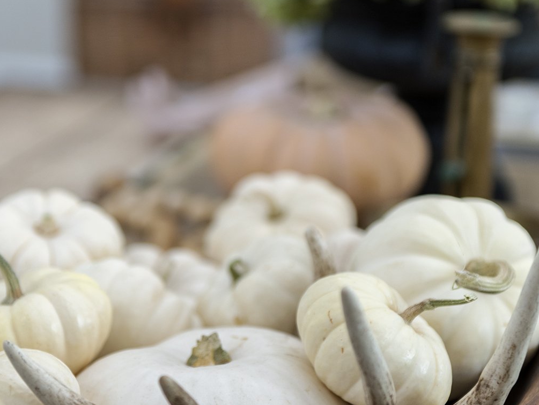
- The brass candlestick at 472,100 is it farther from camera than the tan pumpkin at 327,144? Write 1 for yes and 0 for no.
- 0
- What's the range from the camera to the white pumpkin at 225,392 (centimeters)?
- Depth: 73.5 cm.
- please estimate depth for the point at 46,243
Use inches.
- Roughly 34.3 in from the viewpoint.
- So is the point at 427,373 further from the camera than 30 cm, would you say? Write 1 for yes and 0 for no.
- 1
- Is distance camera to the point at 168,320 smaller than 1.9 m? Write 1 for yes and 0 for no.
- 1
